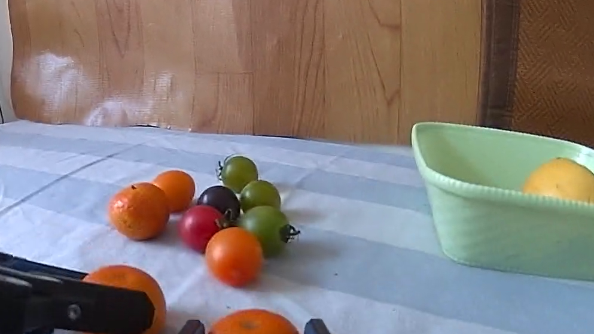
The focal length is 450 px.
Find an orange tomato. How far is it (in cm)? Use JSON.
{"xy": [233, 252], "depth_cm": 22.2}
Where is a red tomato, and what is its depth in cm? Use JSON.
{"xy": [200, 222], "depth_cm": 25.4}
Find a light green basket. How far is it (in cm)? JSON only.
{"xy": [472, 171], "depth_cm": 34.7}
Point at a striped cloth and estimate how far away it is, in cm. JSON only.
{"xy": [54, 174], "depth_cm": 40.9}
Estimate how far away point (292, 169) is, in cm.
41.1
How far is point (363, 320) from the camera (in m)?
0.201
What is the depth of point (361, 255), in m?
0.256
